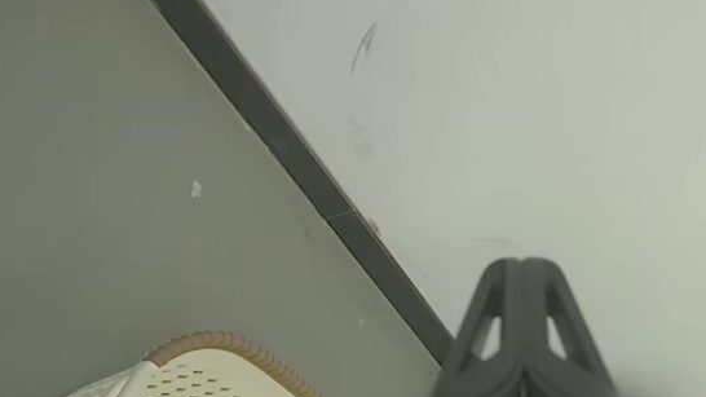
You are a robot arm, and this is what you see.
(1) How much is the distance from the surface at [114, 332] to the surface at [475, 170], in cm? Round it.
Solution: 35 cm
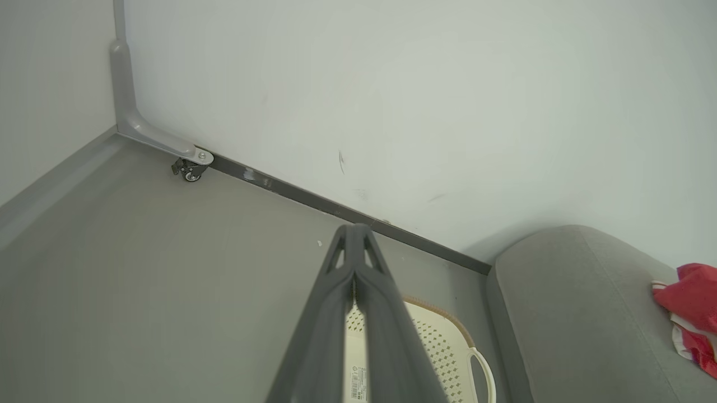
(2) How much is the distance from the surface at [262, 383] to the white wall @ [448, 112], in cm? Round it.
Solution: 60 cm
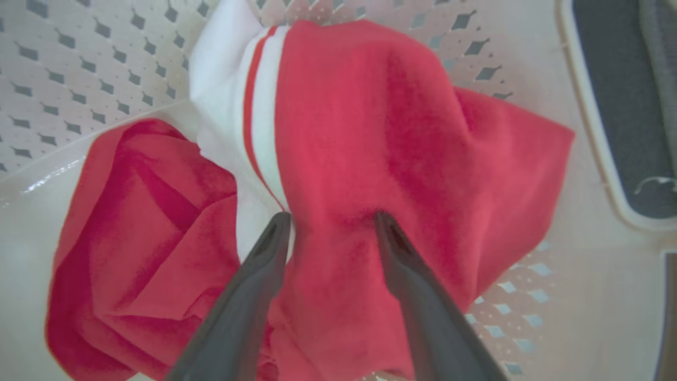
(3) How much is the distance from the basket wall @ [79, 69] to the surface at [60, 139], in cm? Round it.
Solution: 5 cm
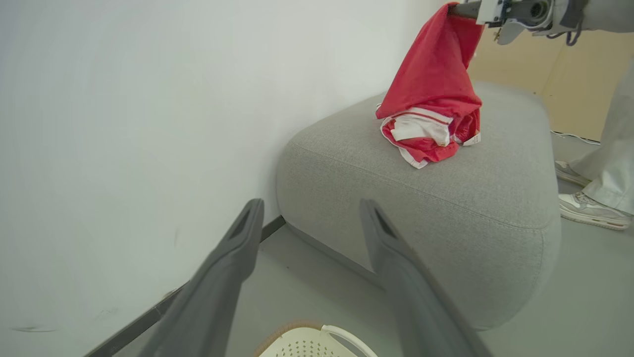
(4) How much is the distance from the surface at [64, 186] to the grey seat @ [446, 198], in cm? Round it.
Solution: 58 cm
